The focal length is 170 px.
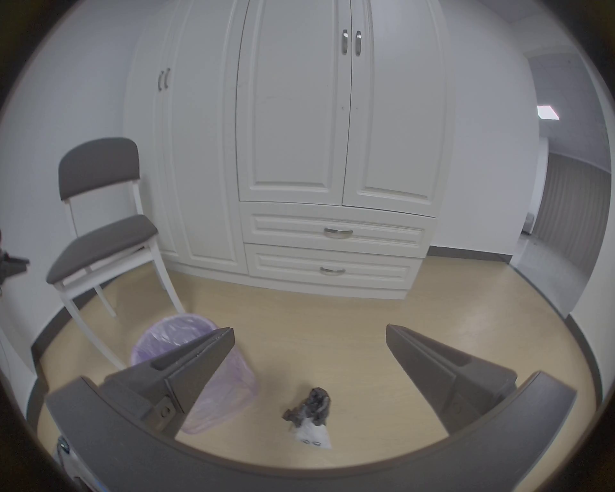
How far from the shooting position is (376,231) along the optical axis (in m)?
0.61

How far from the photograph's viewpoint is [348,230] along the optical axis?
2.023 feet

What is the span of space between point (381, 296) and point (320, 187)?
1.937 feet

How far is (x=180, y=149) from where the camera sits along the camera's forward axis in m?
0.54

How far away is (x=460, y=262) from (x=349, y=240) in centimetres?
126.8

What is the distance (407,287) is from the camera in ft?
2.35

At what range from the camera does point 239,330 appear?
0.59 metres

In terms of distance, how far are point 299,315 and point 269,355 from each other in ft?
0.70

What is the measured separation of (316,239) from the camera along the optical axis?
0.66m

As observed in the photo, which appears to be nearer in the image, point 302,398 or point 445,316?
point 302,398

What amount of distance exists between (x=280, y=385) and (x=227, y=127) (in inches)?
35.23

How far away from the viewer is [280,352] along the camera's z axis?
0.53m

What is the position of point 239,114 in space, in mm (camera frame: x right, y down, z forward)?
(-245, -473, 471)

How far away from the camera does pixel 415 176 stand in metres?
0.51

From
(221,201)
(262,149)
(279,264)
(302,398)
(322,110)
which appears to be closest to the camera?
(302,398)

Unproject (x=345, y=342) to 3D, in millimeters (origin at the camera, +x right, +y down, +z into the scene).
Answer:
(144, 364, 572)

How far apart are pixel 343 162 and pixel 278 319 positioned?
65.5 cm

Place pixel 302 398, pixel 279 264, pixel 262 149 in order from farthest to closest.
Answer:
1. pixel 279 264
2. pixel 262 149
3. pixel 302 398

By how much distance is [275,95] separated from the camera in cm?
43.4

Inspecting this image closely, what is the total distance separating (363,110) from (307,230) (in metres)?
0.47

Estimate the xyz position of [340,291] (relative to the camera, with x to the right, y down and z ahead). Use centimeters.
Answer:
(15.6, 21.6, 77.8)

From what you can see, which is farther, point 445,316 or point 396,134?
point 445,316
